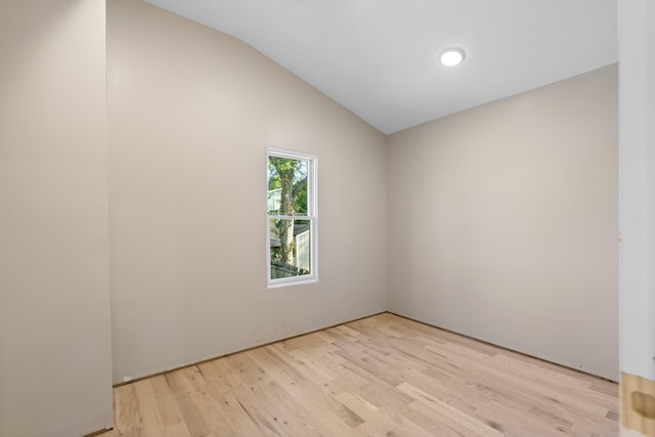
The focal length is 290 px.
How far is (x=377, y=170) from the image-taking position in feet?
13.3

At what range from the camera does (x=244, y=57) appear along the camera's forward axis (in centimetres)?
291

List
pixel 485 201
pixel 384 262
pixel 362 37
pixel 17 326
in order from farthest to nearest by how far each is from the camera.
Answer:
pixel 384 262 → pixel 485 201 → pixel 362 37 → pixel 17 326

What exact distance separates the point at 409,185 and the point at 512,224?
1.31m

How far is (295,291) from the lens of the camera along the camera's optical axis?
10.7 ft

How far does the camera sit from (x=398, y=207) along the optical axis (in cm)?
399

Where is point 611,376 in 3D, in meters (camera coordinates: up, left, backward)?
(-1.24, -2.24, -2.31)

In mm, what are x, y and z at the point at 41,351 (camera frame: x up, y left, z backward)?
(-746, 1604, -1647)

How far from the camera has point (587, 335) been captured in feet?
7.97

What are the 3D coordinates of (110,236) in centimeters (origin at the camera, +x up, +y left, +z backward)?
(-14, 166, -224)

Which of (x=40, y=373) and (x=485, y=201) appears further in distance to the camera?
(x=485, y=201)

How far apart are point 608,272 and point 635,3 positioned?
113 inches

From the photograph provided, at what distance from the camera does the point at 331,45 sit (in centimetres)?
273

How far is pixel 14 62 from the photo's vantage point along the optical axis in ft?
5.22

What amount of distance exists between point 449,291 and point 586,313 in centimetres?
121

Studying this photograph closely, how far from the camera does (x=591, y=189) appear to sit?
2420 mm

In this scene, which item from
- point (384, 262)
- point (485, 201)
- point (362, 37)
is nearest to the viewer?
point (362, 37)

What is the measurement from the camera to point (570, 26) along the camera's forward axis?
6.88 ft

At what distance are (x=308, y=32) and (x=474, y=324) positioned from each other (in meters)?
3.36

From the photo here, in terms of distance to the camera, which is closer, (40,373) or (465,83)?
(40,373)

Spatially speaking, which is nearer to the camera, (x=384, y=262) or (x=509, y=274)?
(x=509, y=274)

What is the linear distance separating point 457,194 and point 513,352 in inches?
65.5

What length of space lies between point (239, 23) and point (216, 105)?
754 millimetres
